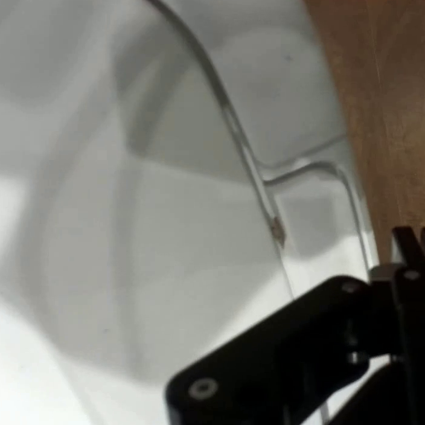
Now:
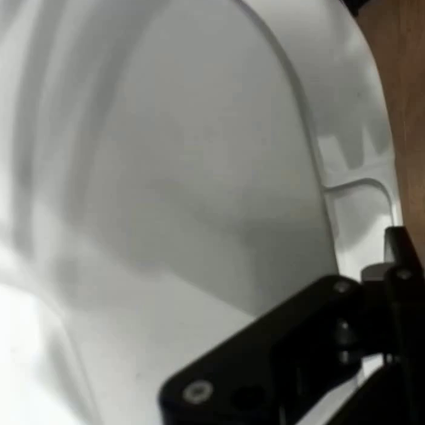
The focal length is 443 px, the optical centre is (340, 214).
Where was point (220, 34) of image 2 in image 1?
out of view
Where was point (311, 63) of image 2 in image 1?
[220, 26]
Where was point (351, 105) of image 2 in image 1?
[283, 76]
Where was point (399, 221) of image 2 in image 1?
[361, 206]
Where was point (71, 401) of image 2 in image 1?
out of view
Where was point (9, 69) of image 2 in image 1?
out of view
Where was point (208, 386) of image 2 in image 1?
on the gripper
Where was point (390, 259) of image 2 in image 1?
on the gripper
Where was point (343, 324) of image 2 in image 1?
on the gripper
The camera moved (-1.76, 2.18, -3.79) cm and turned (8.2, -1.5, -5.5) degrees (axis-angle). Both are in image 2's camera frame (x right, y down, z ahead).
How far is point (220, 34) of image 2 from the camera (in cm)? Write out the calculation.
Same point in image 1: out of view, so can't triangulate
Depth by eye ≈ 17.5 cm
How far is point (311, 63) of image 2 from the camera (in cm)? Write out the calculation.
Same point in image 1: (220, 26)
Lens distortion: small
Corrected for the turn = (220, 26) rotated by (-8.2, 1.5, 5.5) degrees = (253, 88)
Parallax in x = 253 - 311 = -58 px
Pixels from centre = 253 - 340 = -87 px
Depth = (focal length * move right - pixels from centre * move ahead) / parallax = (443 * (-1.76) - (-87) * (-3.79)) / (-58) = (-779.68 - 329.73) / (-58) = -1109.41 / (-58) = 19.1 cm
